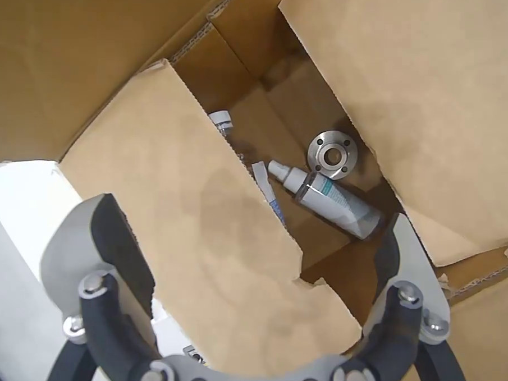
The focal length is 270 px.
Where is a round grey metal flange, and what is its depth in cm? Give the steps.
Pixel: (332, 155)
Edges: (310, 143), (356, 164)
Size in pixels = √((356 − 310)² + (164 − 143)²) = 51 px
True size ≈ 5.6 cm
Distance = focal length × true size / size in pixels = 270 × 5.6 / 51 = 29.6 cm
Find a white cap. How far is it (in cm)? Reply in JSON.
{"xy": [280, 170], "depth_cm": 30.2}
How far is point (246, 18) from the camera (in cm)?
18.5
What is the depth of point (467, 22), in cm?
15.6
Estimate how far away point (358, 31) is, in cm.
18.3
